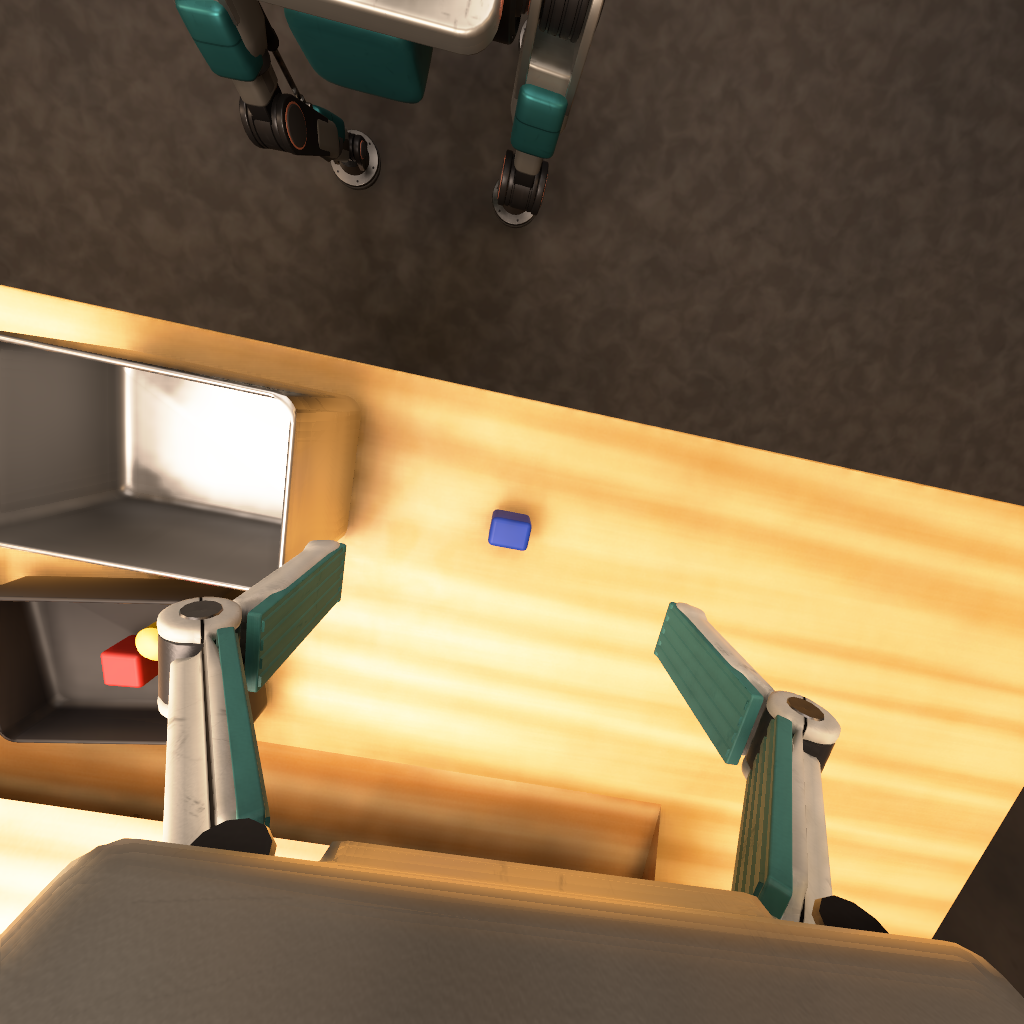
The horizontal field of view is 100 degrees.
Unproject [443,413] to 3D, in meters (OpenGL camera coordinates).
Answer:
(-0.041, 0.059, -0.256)

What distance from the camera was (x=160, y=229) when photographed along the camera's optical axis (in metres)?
0.878

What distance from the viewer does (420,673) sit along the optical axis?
0.981 feet

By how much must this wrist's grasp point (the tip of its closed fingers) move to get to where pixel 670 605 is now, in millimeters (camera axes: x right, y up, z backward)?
(66, -1, -4)

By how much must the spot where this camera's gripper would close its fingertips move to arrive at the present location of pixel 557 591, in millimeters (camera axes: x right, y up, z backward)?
(33, -16, -117)

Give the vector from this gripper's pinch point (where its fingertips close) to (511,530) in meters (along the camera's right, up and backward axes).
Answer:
(0.002, 0.026, -0.081)

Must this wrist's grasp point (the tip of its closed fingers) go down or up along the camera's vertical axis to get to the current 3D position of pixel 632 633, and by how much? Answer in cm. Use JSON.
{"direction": "down", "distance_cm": 4.7}

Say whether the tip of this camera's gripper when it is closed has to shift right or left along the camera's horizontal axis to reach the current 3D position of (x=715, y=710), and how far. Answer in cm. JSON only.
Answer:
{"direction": "right", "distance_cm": 6.5}

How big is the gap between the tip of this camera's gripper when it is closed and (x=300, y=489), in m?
0.106

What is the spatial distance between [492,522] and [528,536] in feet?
0.075

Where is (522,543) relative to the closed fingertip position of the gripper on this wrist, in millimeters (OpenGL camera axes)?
(8, 18, -83)

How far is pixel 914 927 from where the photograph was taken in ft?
1.201

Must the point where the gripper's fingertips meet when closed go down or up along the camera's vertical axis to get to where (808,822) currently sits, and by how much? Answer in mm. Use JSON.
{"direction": "down", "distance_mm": 27}

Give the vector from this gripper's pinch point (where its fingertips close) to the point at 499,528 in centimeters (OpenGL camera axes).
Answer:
(-0.5, 2.7, -8.1)

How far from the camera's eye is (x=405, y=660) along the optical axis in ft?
0.972

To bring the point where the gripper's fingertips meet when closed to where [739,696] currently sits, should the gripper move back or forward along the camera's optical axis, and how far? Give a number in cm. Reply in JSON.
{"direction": "back", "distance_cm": 4.5}

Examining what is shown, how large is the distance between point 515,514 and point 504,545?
0.023 m

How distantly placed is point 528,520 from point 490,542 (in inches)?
1.04

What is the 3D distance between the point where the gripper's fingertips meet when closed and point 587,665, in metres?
0.159

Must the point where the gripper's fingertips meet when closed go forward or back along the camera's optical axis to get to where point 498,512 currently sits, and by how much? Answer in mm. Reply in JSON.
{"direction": "forward", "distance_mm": 92}
